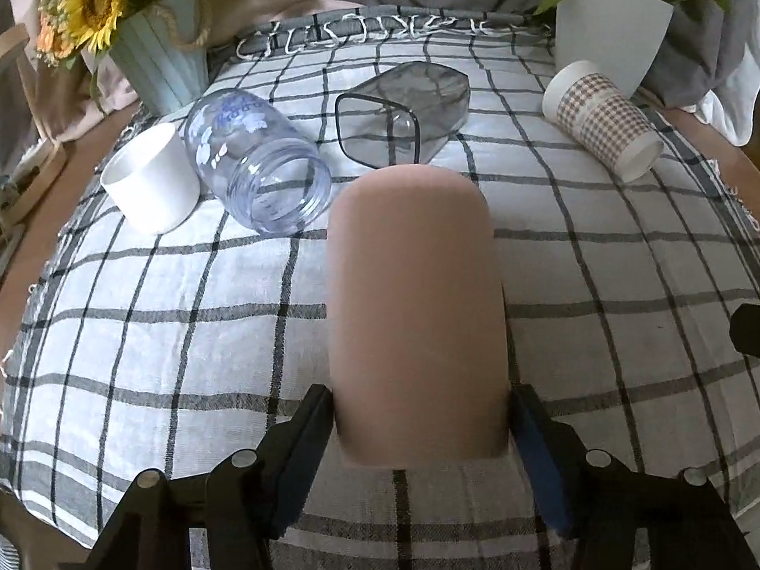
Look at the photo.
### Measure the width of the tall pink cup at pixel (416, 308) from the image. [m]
Roughly 0.058 meters

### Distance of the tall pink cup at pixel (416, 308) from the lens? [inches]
Roughly 4.1 inches

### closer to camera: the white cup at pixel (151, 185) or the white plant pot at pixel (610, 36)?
The white cup

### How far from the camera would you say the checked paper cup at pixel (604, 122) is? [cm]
Roughly 21.4 centimeters

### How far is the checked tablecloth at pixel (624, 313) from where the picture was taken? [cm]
Roughly 17.7 centimeters

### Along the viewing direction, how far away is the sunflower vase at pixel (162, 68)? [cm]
Roughly 26.7 centimeters

